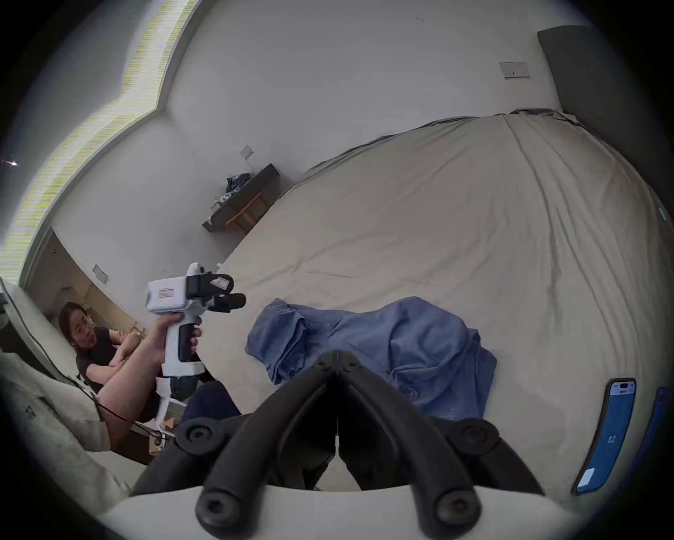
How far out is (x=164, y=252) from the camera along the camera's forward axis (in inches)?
65.92

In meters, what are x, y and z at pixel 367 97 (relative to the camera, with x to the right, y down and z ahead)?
(0.190, -1.072, 0.930)

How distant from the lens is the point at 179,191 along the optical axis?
1.738 meters

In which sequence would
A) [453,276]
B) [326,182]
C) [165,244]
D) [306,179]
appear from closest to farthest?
[453,276]
[326,182]
[306,179]
[165,244]

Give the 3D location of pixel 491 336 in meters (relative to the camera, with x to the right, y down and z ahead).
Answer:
(0.205, 0.087, 0.204)

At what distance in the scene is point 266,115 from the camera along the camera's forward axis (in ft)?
4.054

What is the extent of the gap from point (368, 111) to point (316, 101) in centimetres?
37.6

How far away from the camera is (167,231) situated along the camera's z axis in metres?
1.691

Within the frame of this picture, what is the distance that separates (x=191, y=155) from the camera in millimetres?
1748

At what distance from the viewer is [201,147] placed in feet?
5.637

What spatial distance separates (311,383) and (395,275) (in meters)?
0.316

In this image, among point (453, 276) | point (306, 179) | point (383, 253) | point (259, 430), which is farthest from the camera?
point (306, 179)

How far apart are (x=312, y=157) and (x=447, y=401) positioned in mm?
1719

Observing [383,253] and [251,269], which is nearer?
[383,253]

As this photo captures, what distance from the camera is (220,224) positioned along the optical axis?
1.717 meters

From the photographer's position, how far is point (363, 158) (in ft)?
3.293

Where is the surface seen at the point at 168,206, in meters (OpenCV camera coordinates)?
(-1.912, -0.731, 1.661)

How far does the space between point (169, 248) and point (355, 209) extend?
2.227m

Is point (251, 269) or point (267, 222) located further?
point (267, 222)

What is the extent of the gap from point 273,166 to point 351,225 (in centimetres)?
155.4

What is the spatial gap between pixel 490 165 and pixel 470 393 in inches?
22.89

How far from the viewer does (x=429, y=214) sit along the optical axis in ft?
1.386

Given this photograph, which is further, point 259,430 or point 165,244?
point 165,244
